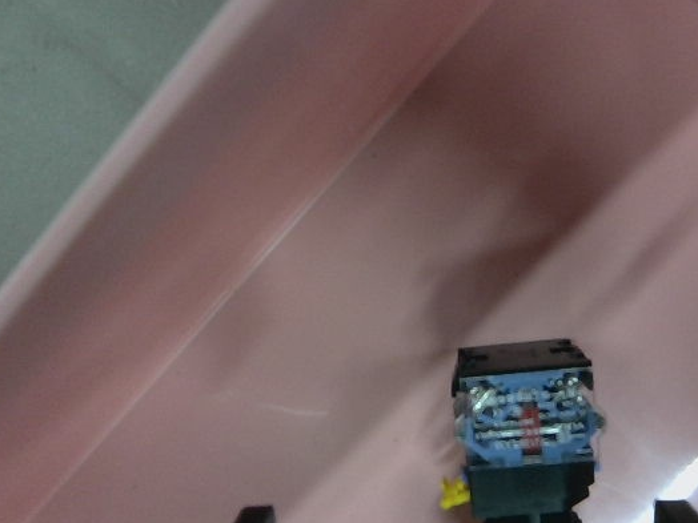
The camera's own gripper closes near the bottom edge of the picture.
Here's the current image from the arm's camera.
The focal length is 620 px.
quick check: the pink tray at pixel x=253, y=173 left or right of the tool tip left
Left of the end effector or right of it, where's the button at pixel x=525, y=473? right
